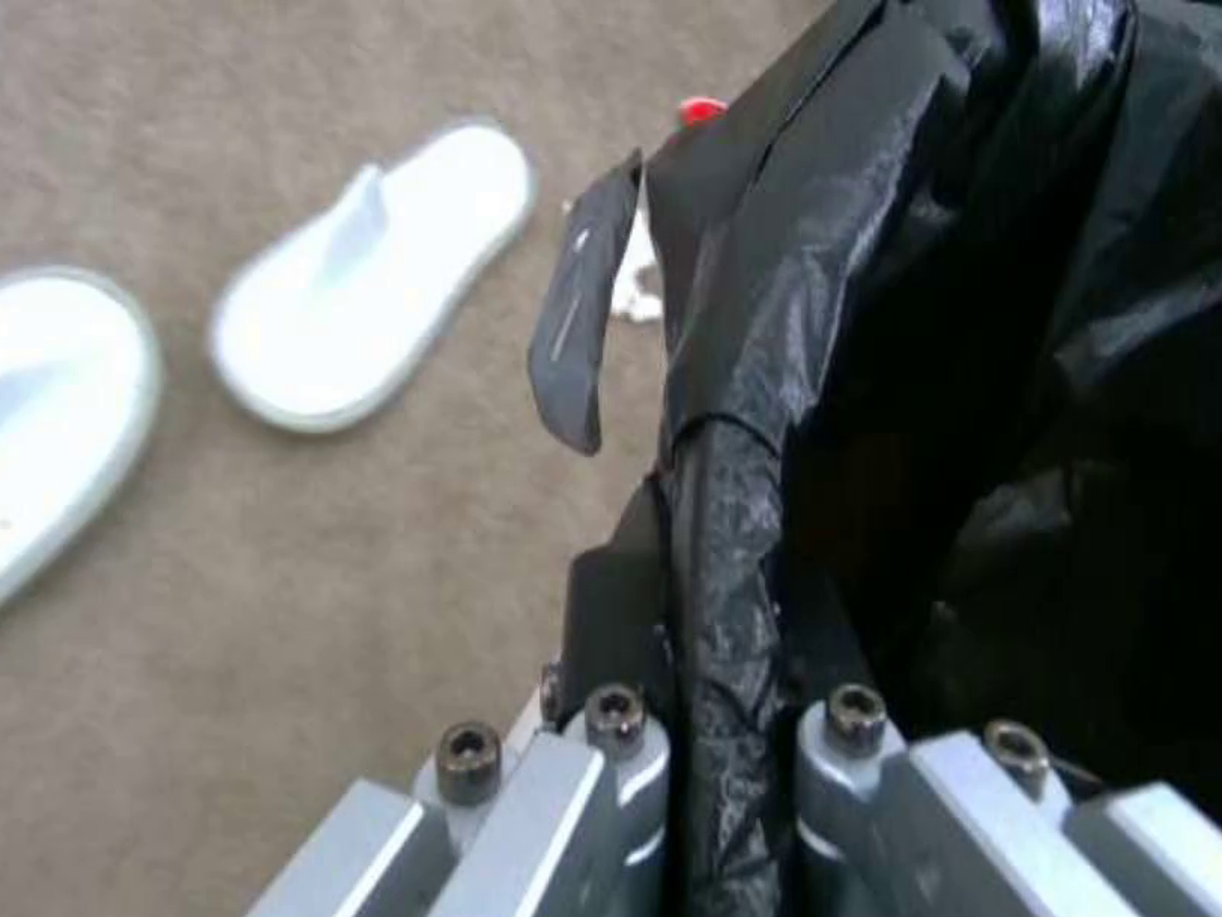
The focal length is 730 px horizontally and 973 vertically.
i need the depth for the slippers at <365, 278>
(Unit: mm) Maybe 458 millimeters.
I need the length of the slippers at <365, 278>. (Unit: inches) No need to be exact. Probably 10 inches.
